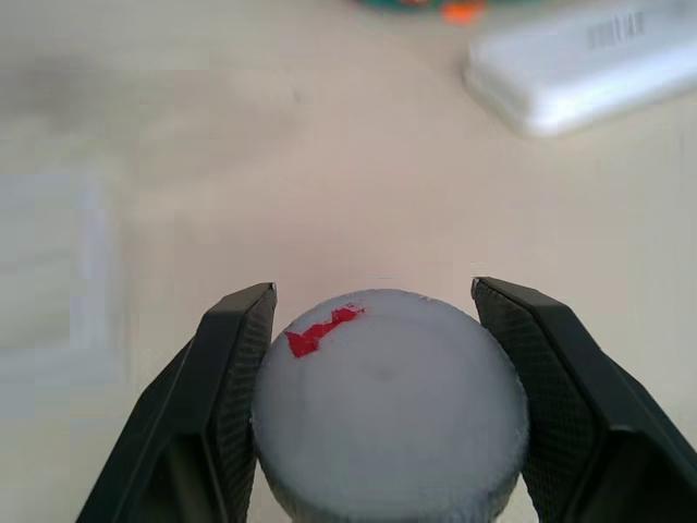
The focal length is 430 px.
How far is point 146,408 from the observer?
2.45 inches

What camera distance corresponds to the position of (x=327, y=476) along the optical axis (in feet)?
0.20

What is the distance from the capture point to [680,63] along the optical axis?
0.26 meters

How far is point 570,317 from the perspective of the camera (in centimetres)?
7.2

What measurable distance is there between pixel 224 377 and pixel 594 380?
2.09 inches

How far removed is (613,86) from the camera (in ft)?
0.83

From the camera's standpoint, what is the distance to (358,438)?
2.53 inches

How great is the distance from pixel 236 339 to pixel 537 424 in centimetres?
5.1

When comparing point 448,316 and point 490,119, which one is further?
point 490,119

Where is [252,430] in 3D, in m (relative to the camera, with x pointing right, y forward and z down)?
(-0.015, 0.073, 0.029)

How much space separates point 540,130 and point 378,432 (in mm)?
255

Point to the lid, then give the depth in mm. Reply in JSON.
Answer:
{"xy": [390, 403], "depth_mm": 68}

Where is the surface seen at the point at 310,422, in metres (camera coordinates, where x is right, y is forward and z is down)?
(-0.004, 0.067, 0.025)

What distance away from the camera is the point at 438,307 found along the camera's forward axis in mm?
84

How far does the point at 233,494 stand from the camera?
0.07 m

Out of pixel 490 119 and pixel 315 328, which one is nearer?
pixel 315 328

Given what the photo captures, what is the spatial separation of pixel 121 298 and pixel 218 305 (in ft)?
0.47
